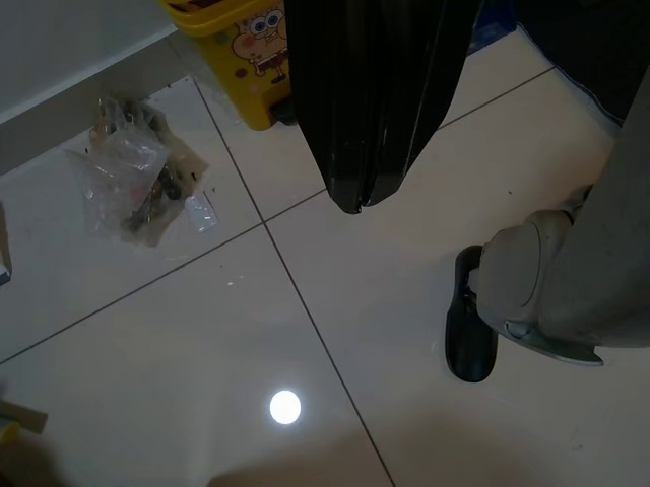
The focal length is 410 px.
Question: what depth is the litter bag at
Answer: As far as I can tell, the litter bag is 63.6 centimeters from the camera.

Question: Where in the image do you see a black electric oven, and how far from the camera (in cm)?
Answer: I don't see a black electric oven.

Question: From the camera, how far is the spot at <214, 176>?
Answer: The spot at <214, 176> is at a depth of 67.2 centimeters.

